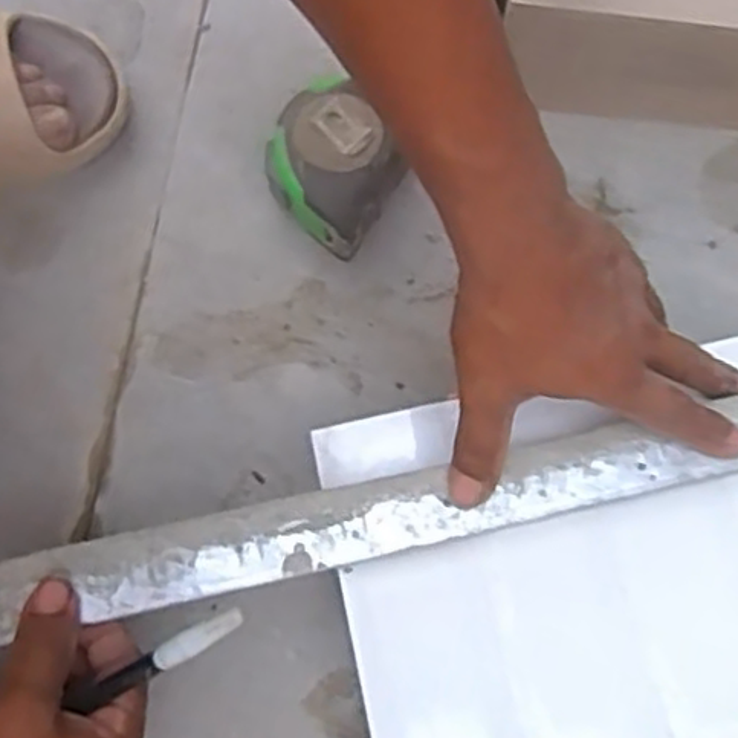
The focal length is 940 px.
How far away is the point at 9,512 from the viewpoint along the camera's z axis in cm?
51.2

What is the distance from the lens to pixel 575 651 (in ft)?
1.43

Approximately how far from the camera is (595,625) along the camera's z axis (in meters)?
0.44

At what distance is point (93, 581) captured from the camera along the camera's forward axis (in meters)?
0.43

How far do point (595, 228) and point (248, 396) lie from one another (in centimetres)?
23.1

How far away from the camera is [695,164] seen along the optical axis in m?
0.56

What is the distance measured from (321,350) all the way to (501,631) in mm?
184

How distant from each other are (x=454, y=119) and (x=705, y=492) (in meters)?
0.23

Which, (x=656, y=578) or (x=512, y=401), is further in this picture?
(x=656, y=578)

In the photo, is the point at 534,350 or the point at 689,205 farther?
the point at 689,205

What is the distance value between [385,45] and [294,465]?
268 mm

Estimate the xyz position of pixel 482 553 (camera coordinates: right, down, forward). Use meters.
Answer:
(0.054, 0.086, 0.450)

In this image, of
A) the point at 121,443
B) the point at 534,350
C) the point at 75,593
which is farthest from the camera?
the point at 121,443

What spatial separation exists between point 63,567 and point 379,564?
0.462ft

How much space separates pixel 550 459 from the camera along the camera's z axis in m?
0.44

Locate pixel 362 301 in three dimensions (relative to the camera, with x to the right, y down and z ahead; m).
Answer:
(-0.003, -0.040, 0.543)

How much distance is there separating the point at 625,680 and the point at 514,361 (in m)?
0.16

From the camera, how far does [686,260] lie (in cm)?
54.6

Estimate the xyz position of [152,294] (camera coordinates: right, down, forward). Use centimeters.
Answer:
(-12.5, -4.5, 54.5)

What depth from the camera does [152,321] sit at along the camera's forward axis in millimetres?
540

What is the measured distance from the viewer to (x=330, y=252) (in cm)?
54.8

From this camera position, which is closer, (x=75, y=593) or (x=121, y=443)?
(x=75, y=593)

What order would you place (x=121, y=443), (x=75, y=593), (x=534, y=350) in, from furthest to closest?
(x=121, y=443)
(x=75, y=593)
(x=534, y=350)
